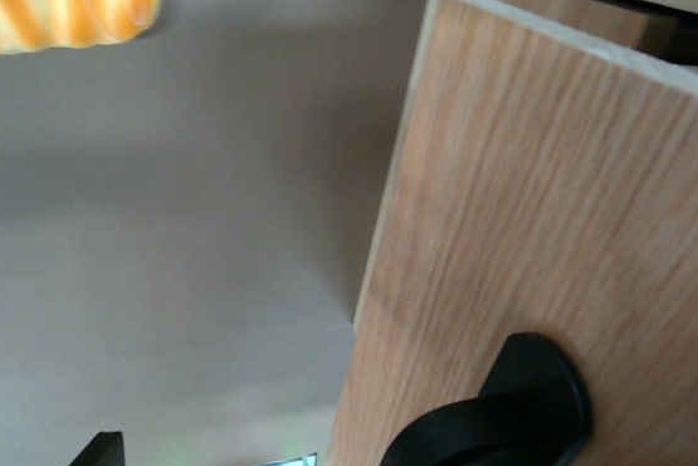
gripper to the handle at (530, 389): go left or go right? right
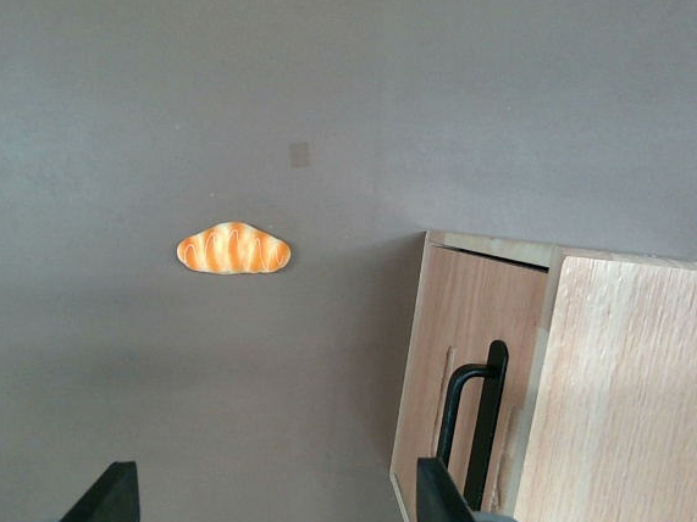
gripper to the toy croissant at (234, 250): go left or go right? left
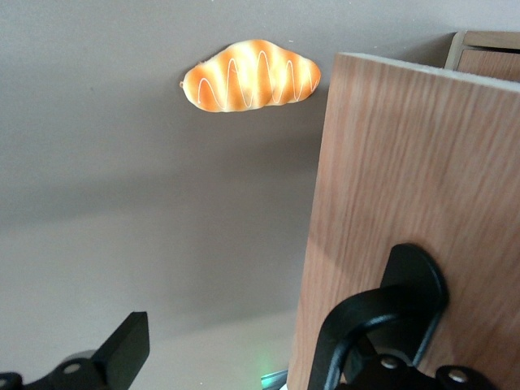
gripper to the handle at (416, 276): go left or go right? right
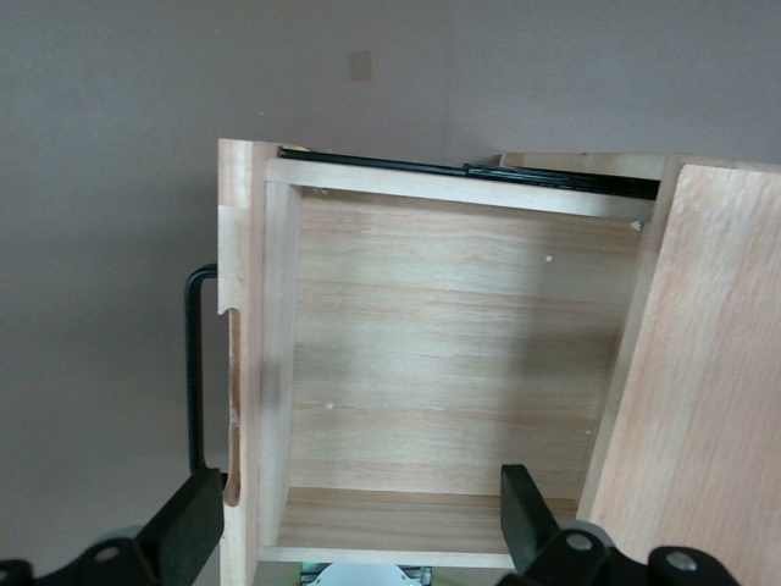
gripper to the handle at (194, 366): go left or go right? left
